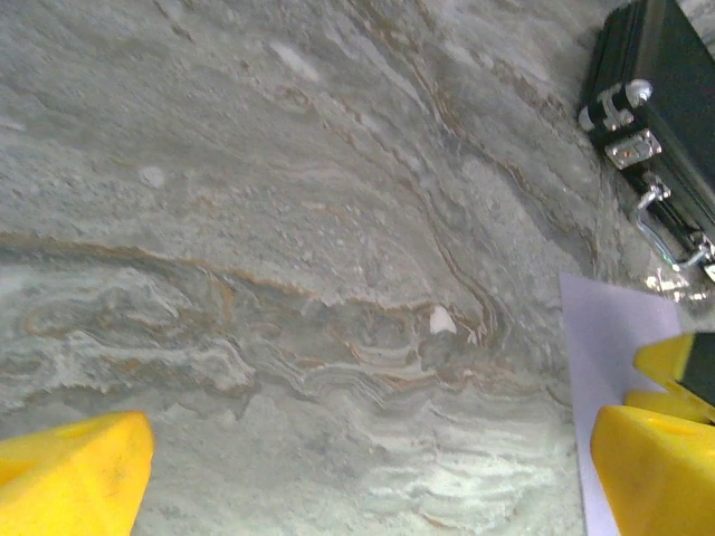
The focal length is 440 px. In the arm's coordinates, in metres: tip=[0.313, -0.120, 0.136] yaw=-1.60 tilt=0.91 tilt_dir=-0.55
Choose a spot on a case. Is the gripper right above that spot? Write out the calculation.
Case: at (659, 91)
Going straight down, the gripper lands at: (219, 420)
Gap right in the image ≈ 0.339 m
Gap up in the image ≈ 0.272 m
Image right, in the arm's axes = (cos(yaw), sin(yaw)) = (cos(-1.60), sin(-1.60)) = (-0.029, -1.000)
Image up, in the arm's axes = (-sin(yaw), cos(yaw)) = (1.000, -0.029)
Move = gap right × image right + gap up × image up = 0.339 × (-0.029, -1.000) + 0.272 × (1.000, -0.029) = (0.262, -0.347) m
Goal = tip + move = (0.313, -0.120) + (0.262, -0.347) = (0.575, -0.467) m
Length of the move = √(0.262² + (-0.347)²) = 0.435 m
Lined up (within 0.02 m)? 0.435 ≥ 0.02, so no
